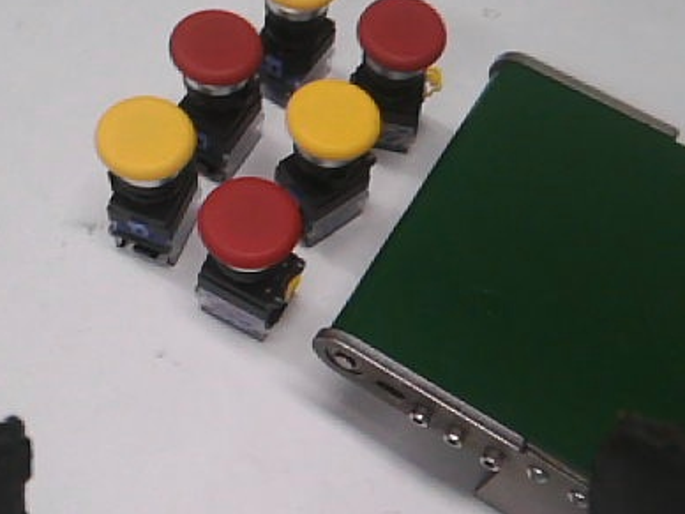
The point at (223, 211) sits 31.7 centimeters from the camera.
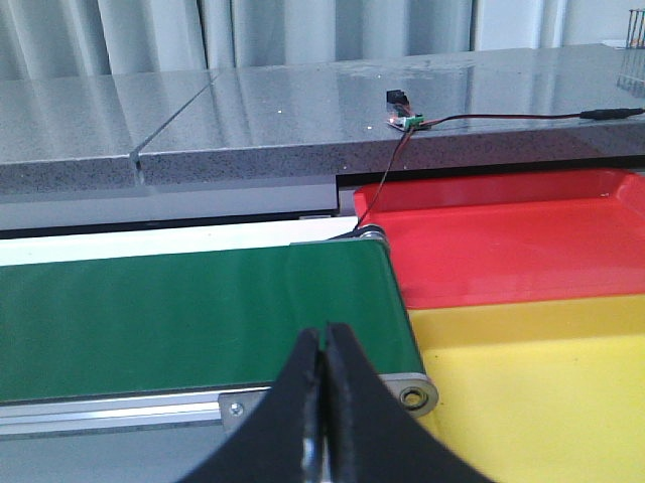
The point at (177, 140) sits 59.0 centimeters from the camera.
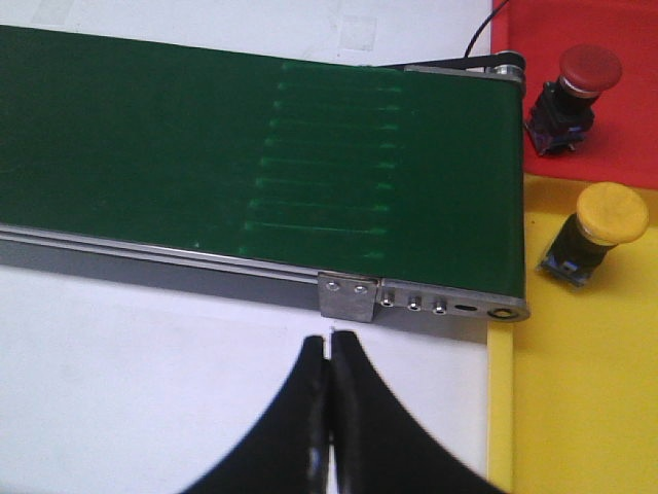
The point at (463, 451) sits 29.7 centimeters from the camera.
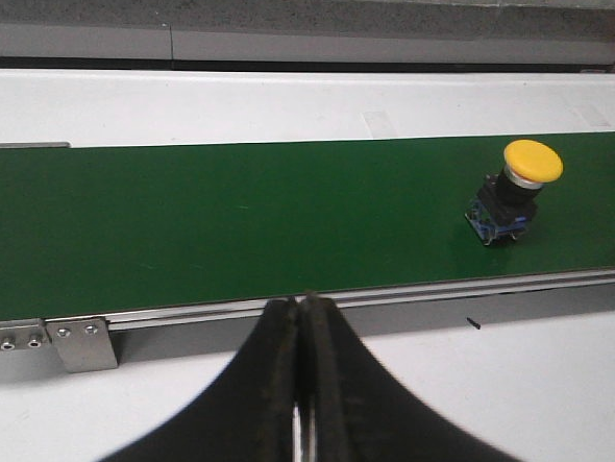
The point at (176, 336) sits 38.2 centimeters from the camera.
